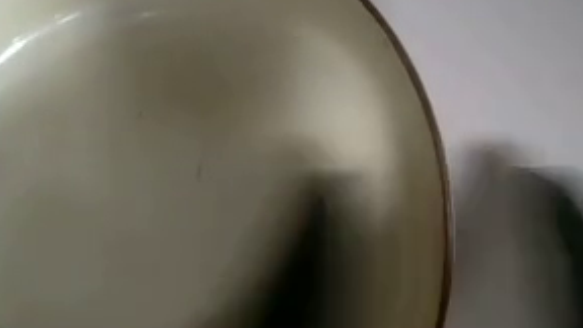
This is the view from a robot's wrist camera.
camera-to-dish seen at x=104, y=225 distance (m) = 0.175
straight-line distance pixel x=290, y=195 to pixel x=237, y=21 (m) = 0.046
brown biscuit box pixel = not found
